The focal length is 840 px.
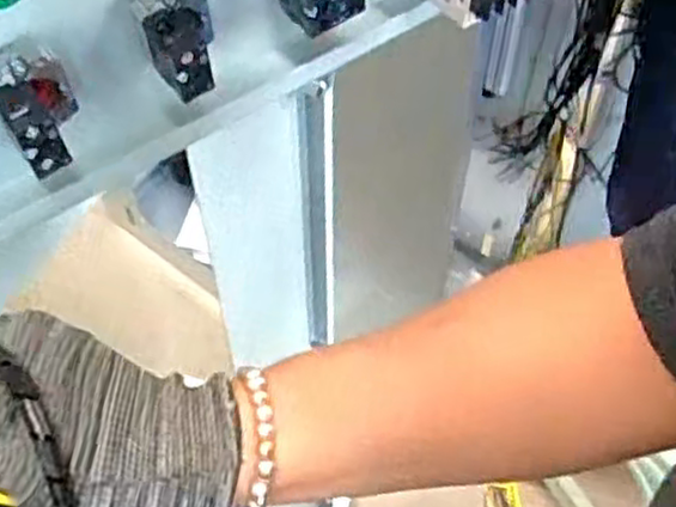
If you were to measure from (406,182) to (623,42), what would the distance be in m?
0.436

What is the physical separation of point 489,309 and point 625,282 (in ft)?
0.173

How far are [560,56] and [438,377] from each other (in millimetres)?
1033

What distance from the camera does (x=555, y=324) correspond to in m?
0.325

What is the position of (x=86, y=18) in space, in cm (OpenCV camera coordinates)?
(-10.3, -9.6, 33.2)

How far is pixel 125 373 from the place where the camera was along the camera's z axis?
29.8cm

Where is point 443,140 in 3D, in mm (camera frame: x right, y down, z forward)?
(177, -194, 1425)

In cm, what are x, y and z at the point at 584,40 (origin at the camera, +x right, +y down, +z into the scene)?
(35.7, -31.3, 121.6)

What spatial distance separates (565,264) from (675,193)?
88.8cm

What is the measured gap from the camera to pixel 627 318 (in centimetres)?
32.8

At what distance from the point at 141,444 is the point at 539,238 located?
170.1 cm

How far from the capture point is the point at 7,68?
0.304 meters

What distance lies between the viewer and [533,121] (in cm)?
129.1

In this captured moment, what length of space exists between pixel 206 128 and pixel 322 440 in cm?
15.6

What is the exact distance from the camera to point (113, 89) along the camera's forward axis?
1.182 feet

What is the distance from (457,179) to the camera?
1.490 meters

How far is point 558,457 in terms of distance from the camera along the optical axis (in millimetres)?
342

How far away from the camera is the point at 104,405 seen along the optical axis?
286 millimetres
